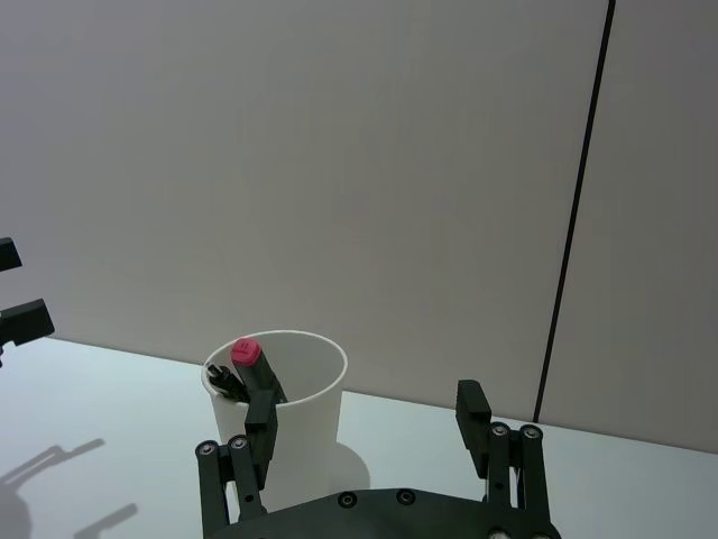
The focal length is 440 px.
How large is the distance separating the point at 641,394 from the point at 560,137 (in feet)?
0.72

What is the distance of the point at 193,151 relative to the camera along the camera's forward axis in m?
0.39

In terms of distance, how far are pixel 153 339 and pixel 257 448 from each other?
0.39 meters

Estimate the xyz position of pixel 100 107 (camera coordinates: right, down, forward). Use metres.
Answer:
(-0.233, -0.148, 0.399)

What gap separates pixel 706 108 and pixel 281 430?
326mm

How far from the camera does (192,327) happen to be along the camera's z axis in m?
0.47

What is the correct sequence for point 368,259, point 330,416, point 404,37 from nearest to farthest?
point 330,416, point 404,37, point 368,259

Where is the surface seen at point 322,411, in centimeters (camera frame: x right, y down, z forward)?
(-2.0, 8.2, 25.6)

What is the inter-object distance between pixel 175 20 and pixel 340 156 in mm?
172

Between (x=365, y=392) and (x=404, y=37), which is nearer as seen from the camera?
(x=404, y=37)

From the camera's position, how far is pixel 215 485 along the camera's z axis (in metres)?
0.13

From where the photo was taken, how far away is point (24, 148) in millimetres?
438

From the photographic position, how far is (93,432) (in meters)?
0.38

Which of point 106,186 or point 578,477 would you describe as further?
point 106,186

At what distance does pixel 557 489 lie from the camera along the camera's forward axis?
32.5 cm

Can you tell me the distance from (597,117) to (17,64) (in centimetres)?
49.6

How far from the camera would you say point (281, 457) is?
256 millimetres

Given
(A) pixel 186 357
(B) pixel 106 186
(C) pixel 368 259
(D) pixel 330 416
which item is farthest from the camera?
(A) pixel 186 357

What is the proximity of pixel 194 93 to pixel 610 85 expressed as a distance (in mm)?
315

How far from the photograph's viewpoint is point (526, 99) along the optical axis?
304mm

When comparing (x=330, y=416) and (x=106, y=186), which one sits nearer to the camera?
(x=330, y=416)

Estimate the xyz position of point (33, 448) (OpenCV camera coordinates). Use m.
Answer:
(-0.265, 0.147, 0.359)

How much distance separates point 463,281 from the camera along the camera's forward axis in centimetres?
36.5
